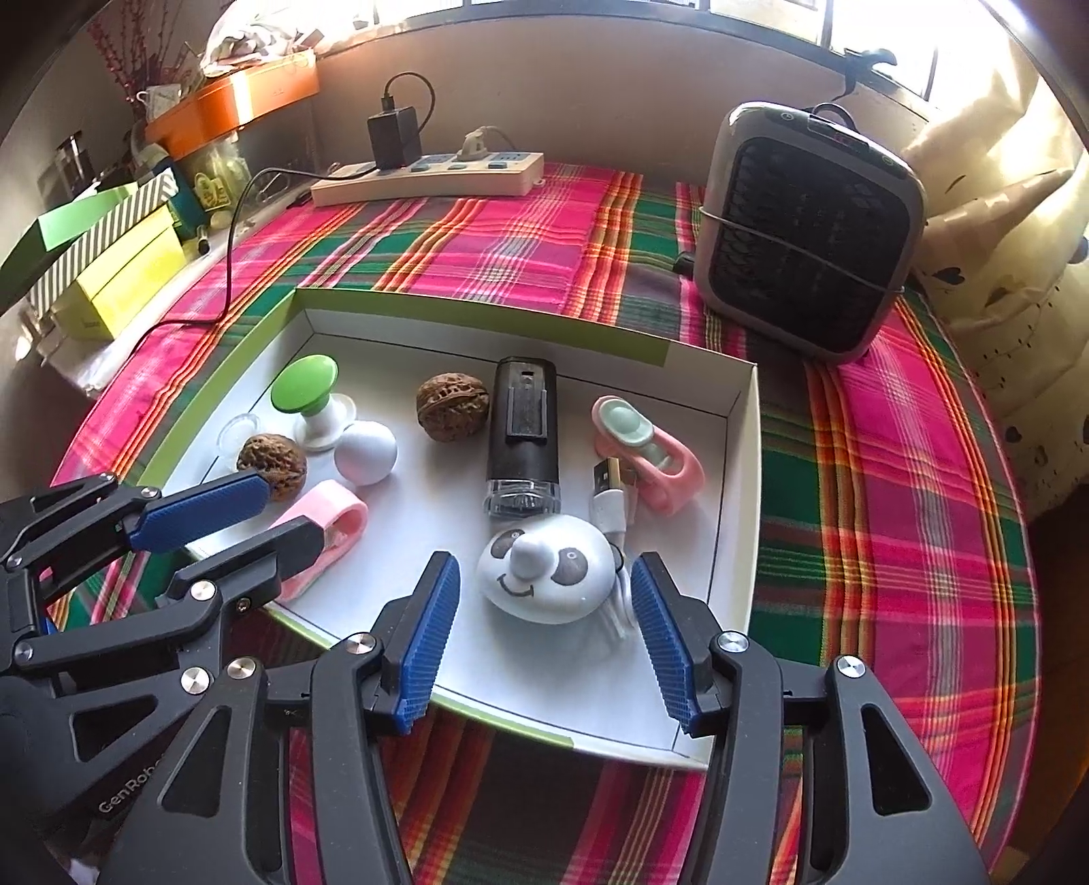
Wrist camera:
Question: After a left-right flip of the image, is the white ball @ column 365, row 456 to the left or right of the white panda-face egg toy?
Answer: right

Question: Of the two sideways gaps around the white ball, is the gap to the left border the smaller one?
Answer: yes

